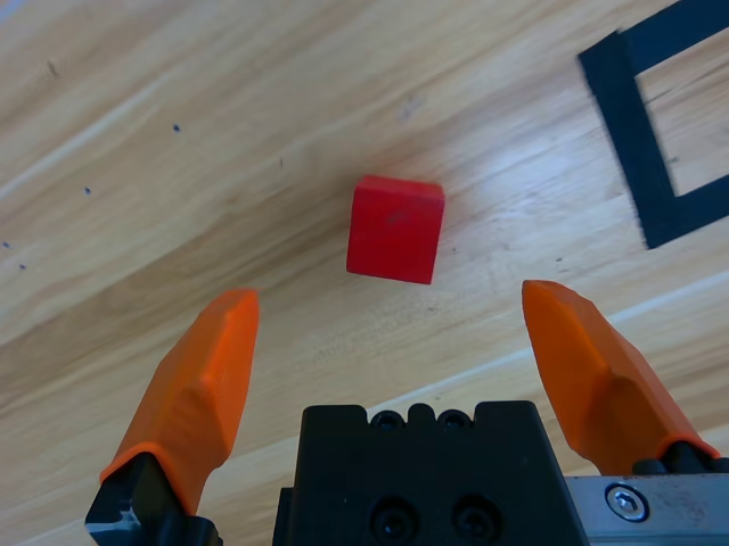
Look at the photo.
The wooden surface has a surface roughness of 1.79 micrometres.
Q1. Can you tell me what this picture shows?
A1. A gripper with two orange fingers is over a light wooden surface with a red block on it and part of a dark tape outline at the upper right.

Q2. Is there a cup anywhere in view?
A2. No, there isn't.

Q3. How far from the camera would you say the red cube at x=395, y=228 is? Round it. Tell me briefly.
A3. Close to 0.20 m.

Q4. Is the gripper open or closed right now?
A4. It is open.

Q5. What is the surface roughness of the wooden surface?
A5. 1.79 micrometres

